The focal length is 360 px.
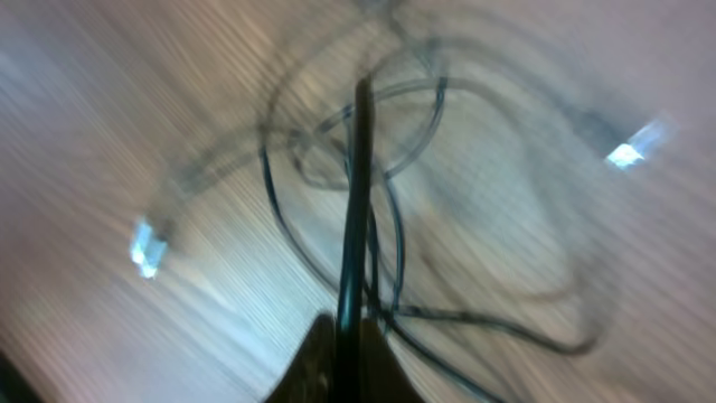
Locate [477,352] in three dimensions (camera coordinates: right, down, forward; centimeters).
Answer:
(7.9, 9.8, 23.3)

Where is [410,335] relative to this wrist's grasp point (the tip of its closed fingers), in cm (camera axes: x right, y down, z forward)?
(3.7, 5.6, 14.7)

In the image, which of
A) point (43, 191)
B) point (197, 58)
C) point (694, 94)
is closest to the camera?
point (694, 94)

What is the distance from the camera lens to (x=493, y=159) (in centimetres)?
22.0

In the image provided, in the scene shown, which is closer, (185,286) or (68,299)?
(185,286)

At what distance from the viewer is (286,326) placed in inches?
10.28

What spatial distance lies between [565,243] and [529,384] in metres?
0.093

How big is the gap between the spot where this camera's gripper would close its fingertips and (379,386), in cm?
3.5

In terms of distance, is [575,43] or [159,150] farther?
[159,150]

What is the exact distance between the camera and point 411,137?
0.230m

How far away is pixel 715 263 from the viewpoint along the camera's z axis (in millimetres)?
200

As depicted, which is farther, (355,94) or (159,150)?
(159,150)

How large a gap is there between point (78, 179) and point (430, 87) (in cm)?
28.3

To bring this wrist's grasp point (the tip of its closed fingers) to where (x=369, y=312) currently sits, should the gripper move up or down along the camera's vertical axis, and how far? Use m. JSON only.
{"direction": "down", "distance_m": 0.042}

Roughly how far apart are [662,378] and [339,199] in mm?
220

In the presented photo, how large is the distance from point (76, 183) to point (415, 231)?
27.3 cm

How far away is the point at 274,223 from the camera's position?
25.6 cm

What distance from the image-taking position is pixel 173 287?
0.279m

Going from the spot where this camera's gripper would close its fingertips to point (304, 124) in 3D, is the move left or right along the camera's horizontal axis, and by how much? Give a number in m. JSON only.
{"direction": "left", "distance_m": 0.033}

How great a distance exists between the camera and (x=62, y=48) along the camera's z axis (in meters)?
0.282

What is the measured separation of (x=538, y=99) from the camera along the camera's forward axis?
212 millimetres

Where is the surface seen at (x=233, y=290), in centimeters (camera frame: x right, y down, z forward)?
(-9.0, 6.7, 26.8)

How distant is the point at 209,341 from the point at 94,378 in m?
0.123

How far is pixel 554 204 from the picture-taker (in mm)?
215

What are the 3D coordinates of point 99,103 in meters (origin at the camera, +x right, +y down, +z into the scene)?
(-0.199, -0.075, 0.279)

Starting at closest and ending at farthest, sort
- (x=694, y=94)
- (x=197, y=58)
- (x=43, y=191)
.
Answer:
(x=694, y=94) < (x=197, y=58) < (x=43, y=191)
